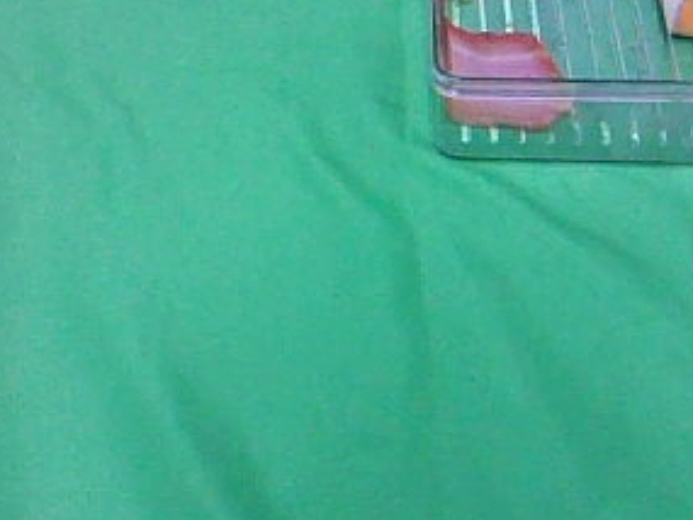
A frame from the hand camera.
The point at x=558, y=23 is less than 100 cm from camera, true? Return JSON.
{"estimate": true}
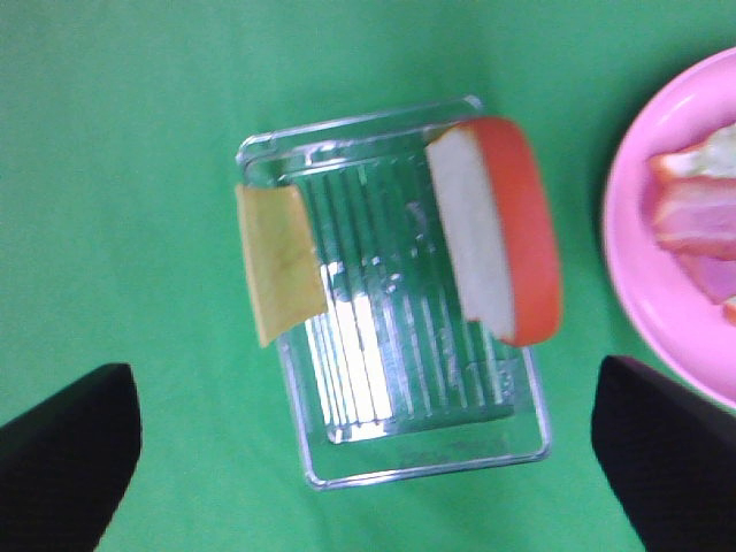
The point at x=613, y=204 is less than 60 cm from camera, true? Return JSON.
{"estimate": true}
